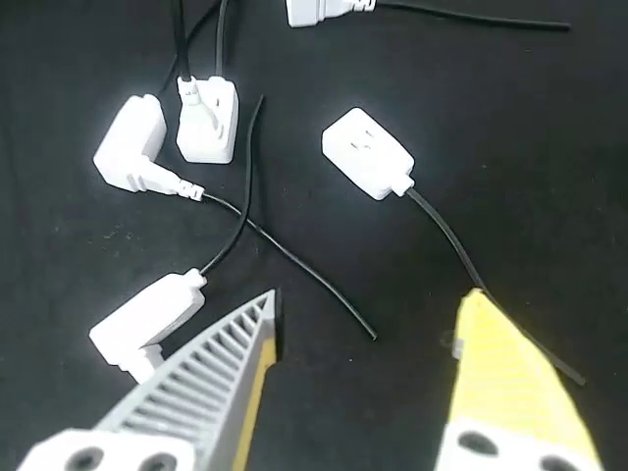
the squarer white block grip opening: 0.034 m
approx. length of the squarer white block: 0.053 m
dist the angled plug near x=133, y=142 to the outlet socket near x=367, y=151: 0.130 m
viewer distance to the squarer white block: 0.255 m
